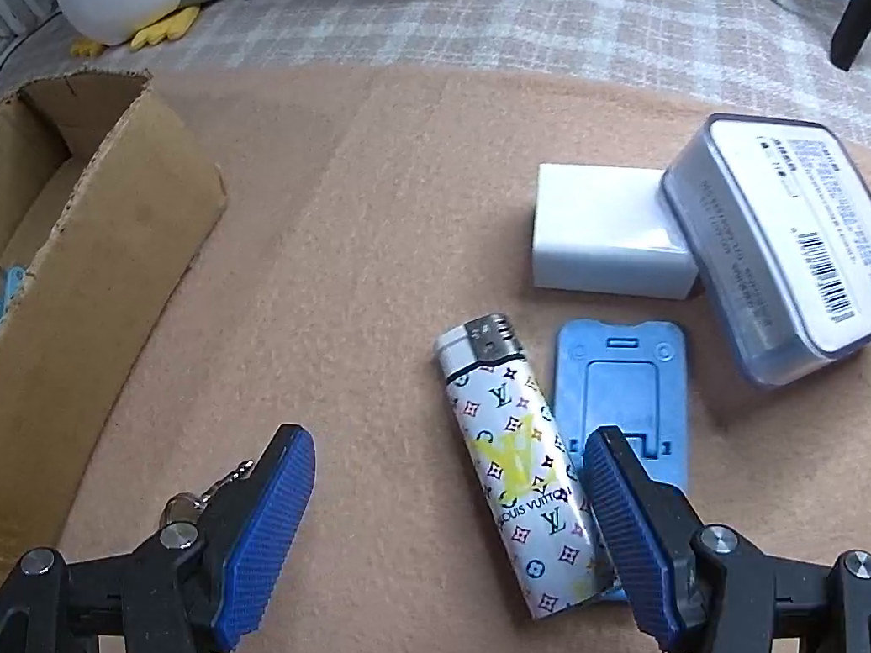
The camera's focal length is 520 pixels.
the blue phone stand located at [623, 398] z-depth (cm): 13.2
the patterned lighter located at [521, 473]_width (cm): 2.2
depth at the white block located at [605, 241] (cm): 13.4
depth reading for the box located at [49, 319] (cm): 12.3
